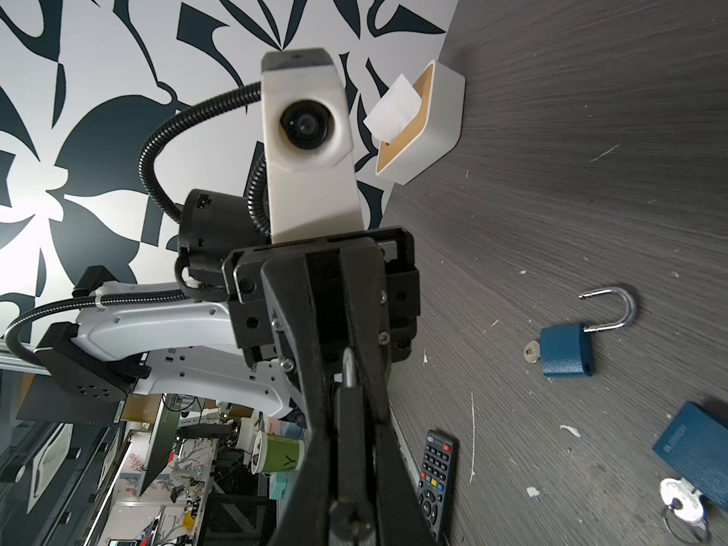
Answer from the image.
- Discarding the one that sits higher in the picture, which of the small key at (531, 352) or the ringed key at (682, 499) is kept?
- The ringed key.
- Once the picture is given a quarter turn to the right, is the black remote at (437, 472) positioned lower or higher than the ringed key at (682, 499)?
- Higher.
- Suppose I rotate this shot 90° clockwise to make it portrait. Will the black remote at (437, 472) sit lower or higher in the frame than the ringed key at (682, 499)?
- Higher.
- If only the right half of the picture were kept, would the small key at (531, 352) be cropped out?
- No.
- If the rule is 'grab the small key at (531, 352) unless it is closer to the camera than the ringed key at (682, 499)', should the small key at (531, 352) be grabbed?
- Yes.
